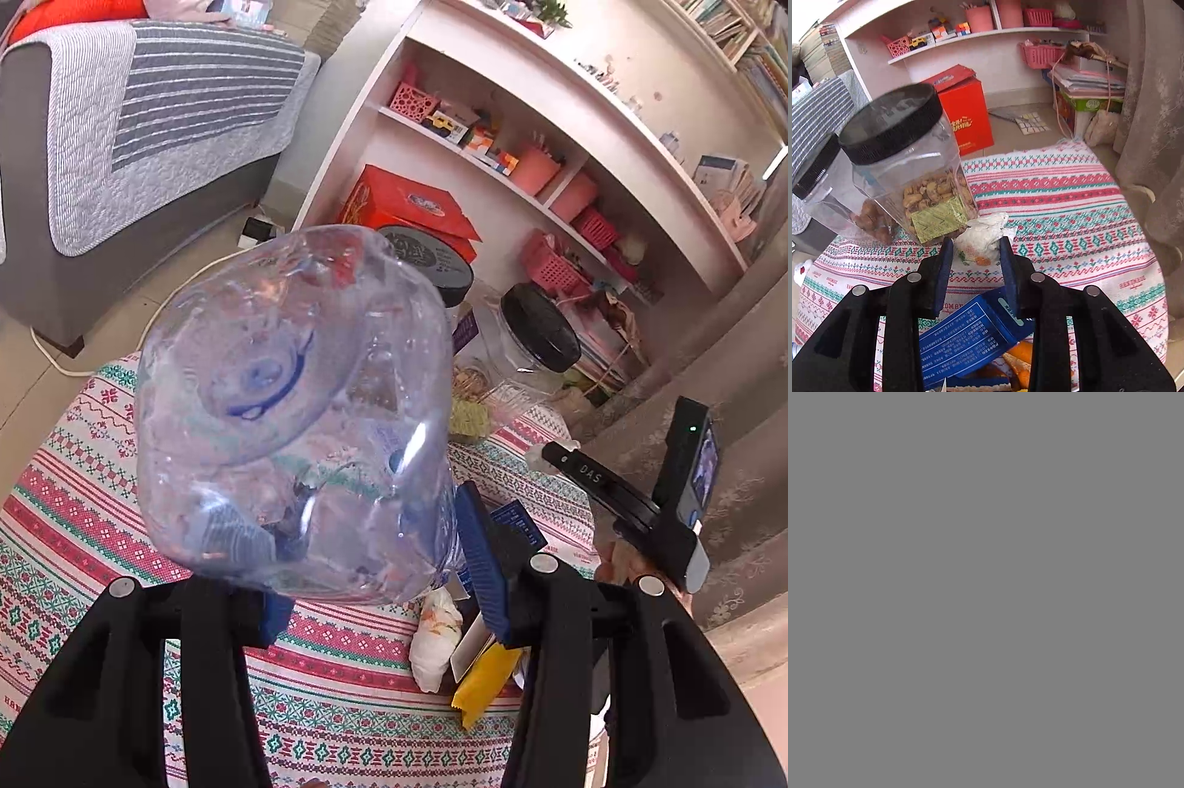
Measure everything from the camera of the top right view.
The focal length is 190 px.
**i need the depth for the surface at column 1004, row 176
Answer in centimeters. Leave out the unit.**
26.8

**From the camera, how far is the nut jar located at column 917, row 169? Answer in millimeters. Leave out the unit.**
132

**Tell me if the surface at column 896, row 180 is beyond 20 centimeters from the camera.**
no

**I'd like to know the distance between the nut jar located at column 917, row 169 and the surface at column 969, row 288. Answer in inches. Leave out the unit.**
5.1

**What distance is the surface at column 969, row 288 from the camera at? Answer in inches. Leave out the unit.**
7.0

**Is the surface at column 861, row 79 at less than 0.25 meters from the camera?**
no

